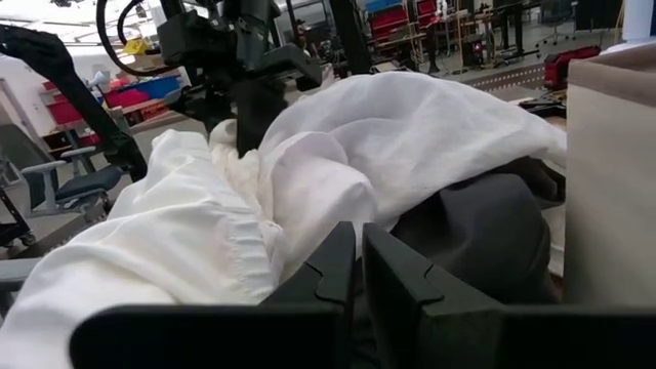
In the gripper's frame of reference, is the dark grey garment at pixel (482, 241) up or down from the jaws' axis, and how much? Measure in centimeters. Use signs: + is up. -3.3
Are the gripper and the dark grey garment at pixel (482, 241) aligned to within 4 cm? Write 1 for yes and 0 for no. 0
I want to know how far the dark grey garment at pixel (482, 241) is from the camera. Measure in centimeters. 17.1
